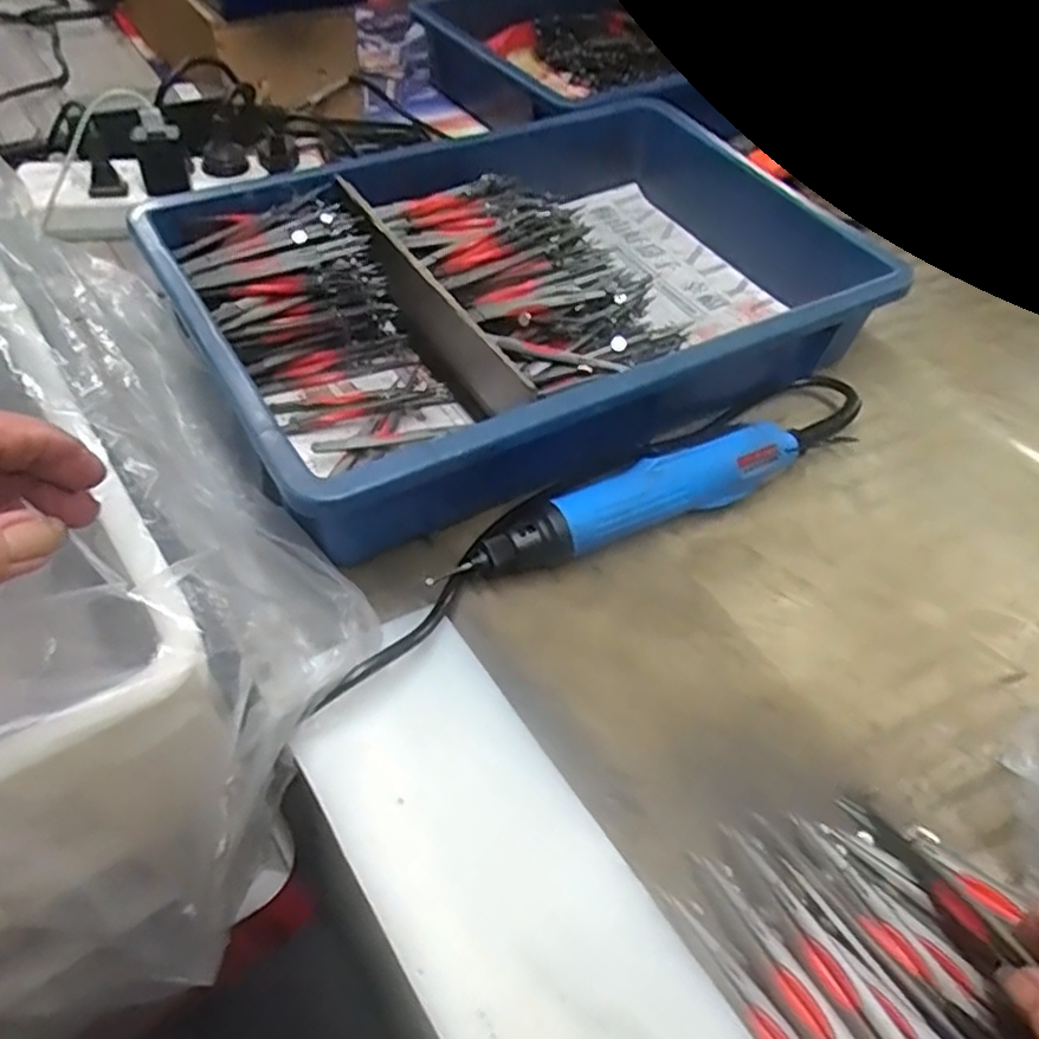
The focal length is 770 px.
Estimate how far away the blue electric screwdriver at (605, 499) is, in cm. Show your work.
Edges: (451, 572), (801, 450)
Physical size across the line of sight ≈ 20.7 cm
Size in pixels = √((801 − 451)² + (572 − 450)²) = 371 px
Distance from the camera = focal length × physical size / size in pixels = 770 × 20.7 / 371 = 43.0 cm
